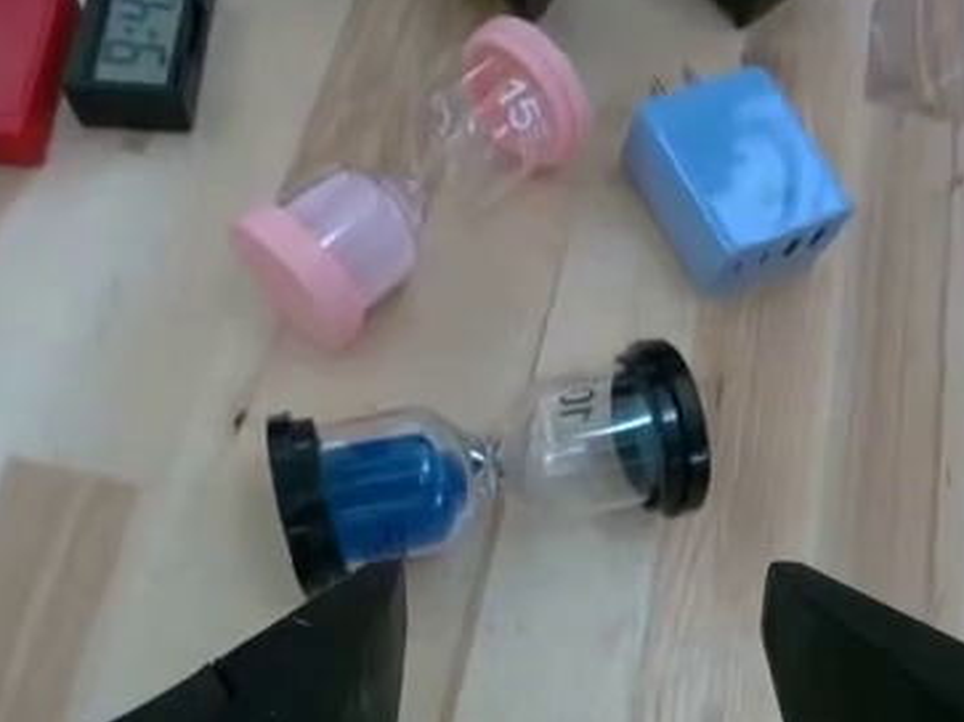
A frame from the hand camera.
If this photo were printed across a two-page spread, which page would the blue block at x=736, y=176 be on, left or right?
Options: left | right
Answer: right
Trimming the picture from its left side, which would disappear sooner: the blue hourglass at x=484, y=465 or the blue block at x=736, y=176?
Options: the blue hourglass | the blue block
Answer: the blue hourglass
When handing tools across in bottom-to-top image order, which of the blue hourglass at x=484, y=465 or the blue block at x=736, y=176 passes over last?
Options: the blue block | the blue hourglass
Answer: the blue block
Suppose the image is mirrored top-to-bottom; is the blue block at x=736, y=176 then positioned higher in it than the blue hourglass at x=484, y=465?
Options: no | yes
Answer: no
